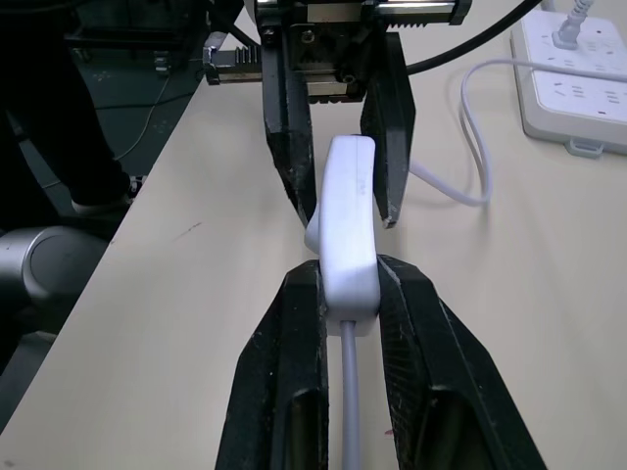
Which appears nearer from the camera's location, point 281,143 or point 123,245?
point 281,143

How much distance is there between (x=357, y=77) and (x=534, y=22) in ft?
0.97

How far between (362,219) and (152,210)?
184 mm

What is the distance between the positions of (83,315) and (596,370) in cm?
26.4

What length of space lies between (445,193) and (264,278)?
0.13m

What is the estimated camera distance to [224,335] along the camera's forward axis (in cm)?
19.5

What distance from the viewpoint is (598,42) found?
335 millimetres

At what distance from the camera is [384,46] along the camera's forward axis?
14.7 cm

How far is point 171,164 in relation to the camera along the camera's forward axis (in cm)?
26.7

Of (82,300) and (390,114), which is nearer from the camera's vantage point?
(390,114)

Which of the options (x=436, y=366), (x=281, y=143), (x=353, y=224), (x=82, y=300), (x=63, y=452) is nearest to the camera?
(x=436, y=366)

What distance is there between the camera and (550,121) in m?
0.28

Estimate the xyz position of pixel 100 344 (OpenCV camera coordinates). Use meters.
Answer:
(-0.104, 0.055, 0.191)

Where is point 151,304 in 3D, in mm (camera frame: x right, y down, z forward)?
(-83, 37, 204)

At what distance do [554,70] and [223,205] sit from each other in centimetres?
28.3

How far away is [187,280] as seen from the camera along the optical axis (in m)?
0.21

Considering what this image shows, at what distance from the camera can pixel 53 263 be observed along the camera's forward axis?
33.4 centimetres

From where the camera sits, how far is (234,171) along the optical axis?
0.26 m

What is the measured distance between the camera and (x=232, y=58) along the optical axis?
0.16 m

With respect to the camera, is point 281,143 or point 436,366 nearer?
point 436,366

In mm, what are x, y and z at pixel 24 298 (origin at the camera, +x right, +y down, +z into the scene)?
(-238, 53, 320)

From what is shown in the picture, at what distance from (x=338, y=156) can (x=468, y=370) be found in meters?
0.07

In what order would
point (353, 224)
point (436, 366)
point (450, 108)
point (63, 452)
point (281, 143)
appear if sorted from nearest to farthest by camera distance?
1. point (436, 366)
2. point (353, 224)
3. point (281, 143)
4. point (63, 452)
5. point (450, 108)
